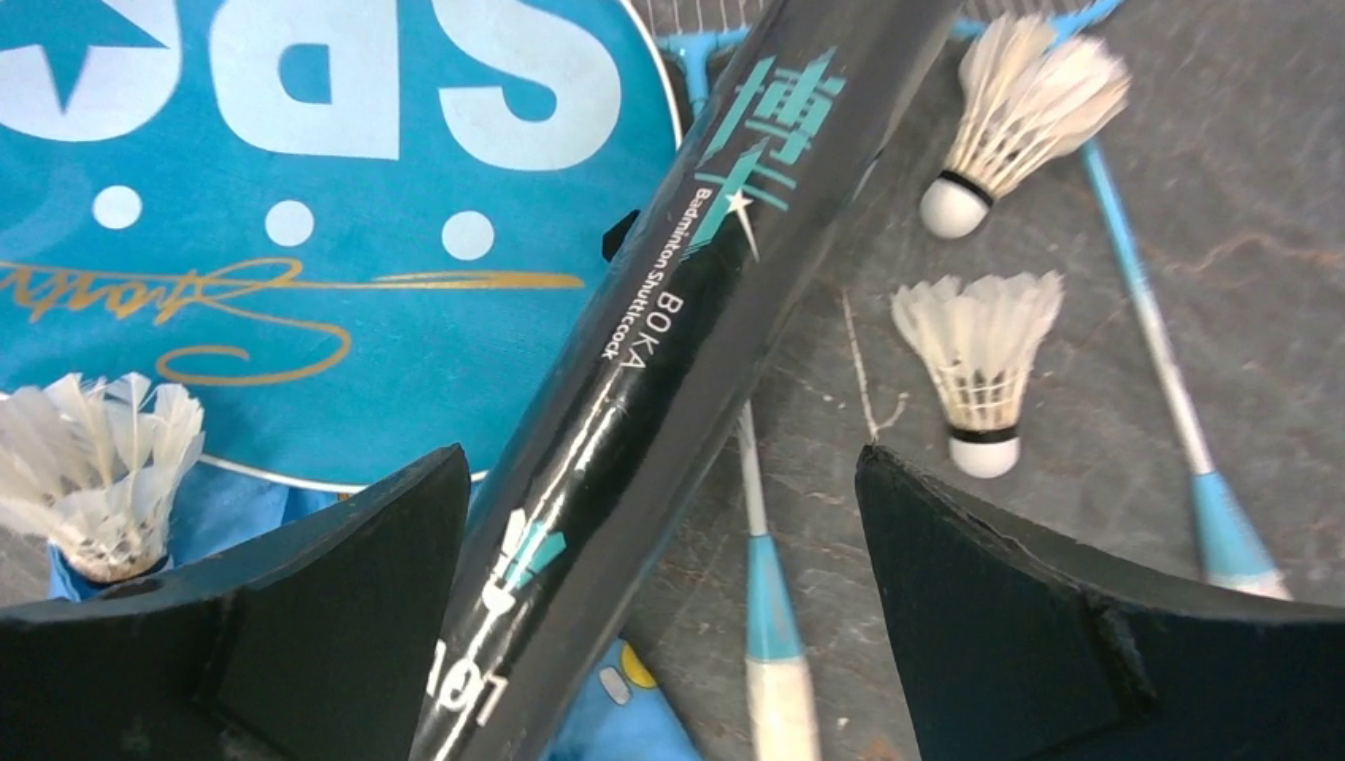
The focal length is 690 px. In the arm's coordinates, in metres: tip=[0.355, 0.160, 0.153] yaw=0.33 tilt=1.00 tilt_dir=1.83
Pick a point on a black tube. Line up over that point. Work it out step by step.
Black tube: pixel (619, 439)
Spot straight below the gripper: (643, 458)
Offset right in the image ≈ -0.008 m
Offset up in the image ≈ 0.006 m
Image right, in the arm's axes = (cos(yaw), sin(yaw)) = (cos(0.33), sin(0.33)) = (0.946, 0.324)
Image up, in the arm's axes = (-sin(yaw), cos(yaw)) = (-0.324, 0.946)
Move = offset right × image right + offset up × image up = -0.008 × (0.946, 0.324) + 0.006 × (-0.324, 0.946) = (-0.010, 0.003) m
Goal = tip + move = (0.355, 0.160) + (-0.010, 0.003) = (0.345, 0.163) m
Length of the move = √((-0.010)² + 0.003²) = 0.010 m
Already lined up (within 0.02 m)? 0.010 < 0.02, so yes
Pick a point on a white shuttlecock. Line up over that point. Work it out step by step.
White shuttlecock: pixel (973, 328)
Spot straight below the gripper: (643, 458)
Offset right in the image ≈ 0.124 m
Offset up in the image ≈ 0.048 m
Image right, in the arm's axes = (cos(yaw), sin(yaw)) = (cos(0.33), sin(0.33)) = (0.946, 0.324)
Image up, in the arm's axes = (-sin(yaw), cos(yaw)) = (-0.324, 0.946)
Move = offset right × image right + offset up × image up = 0.124 × (0.946, 0.324) + 0.048 × (-0.324, 0.946) = (0.102, 0.086) m
Goal = tip + move = (0.355, 0.160) + (0.102, 0.086) = (0.457, 0.246) m
Length of the move = √(0.102² + 0.086²) = 0.133 m
Already lined up (within 0.02 m)? 0.133 ≥ 0.02, so no
